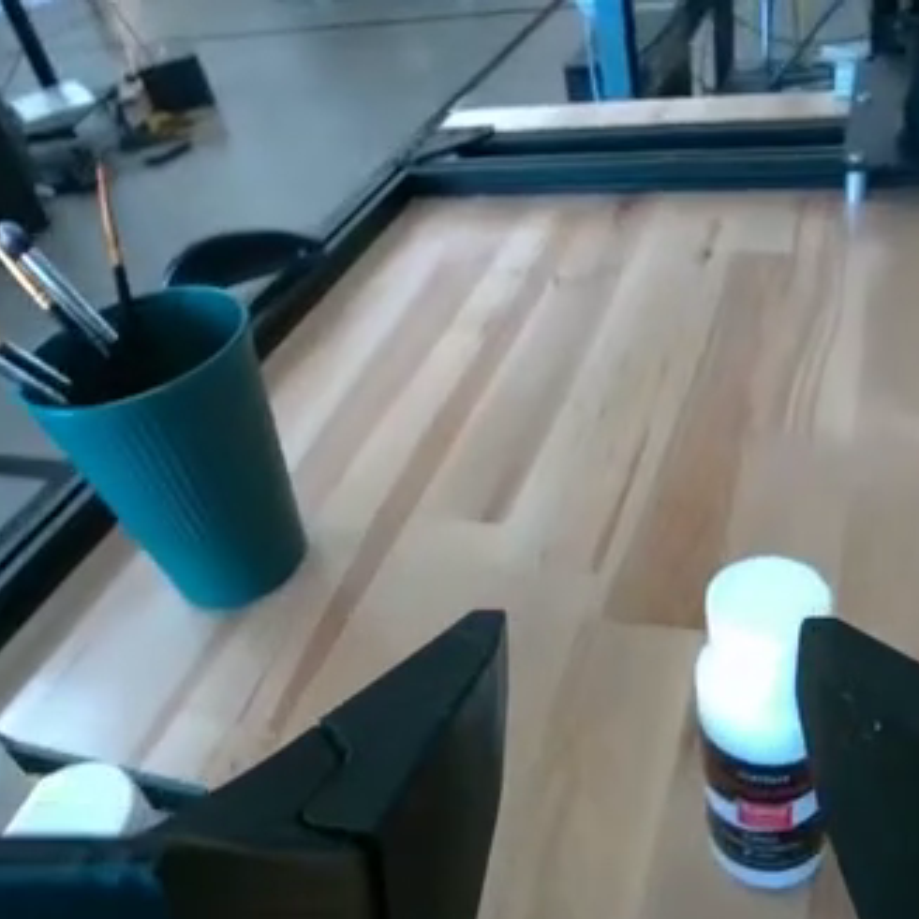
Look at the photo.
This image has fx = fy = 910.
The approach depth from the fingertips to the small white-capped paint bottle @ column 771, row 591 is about 84 millimetres.
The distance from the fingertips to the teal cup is 243 millimetres.
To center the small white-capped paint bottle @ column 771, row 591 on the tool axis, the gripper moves 33 millimetres to the right and 29 millimetres down.
